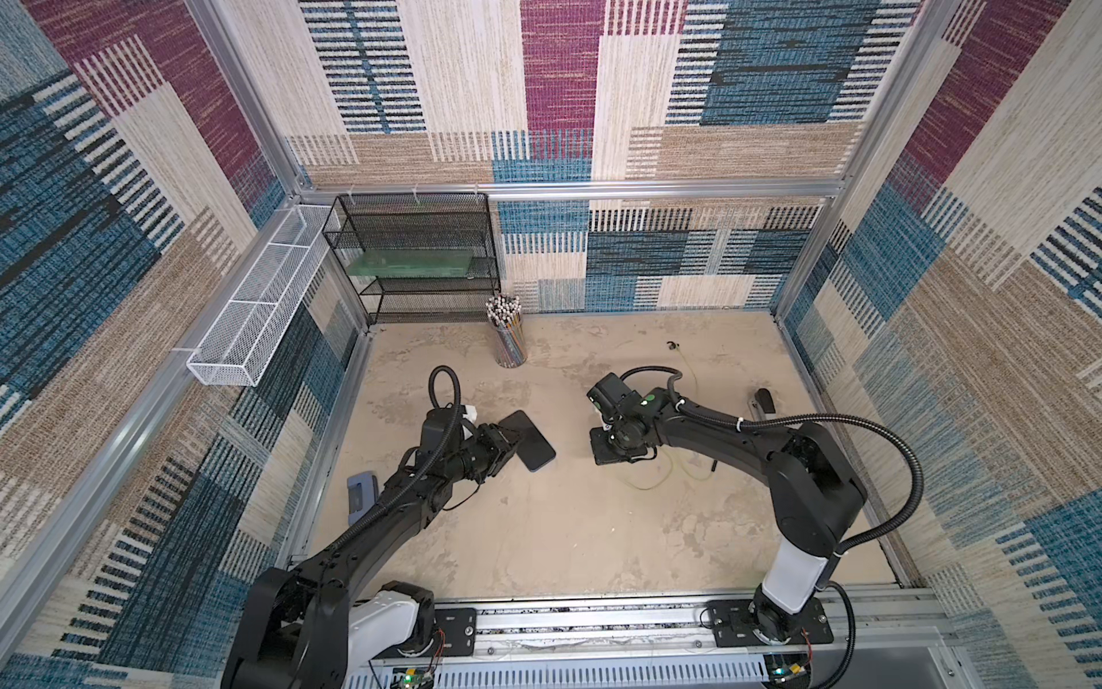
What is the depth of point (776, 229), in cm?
107.6
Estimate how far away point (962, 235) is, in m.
0.705
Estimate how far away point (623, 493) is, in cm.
90.3
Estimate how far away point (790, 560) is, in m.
0.575
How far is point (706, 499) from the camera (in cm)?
89.8
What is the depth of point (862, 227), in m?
0.933
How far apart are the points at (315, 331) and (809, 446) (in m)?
1.036
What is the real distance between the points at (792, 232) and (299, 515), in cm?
132.3
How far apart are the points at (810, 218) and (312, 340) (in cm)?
121.9
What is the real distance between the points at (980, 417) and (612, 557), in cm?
64.8
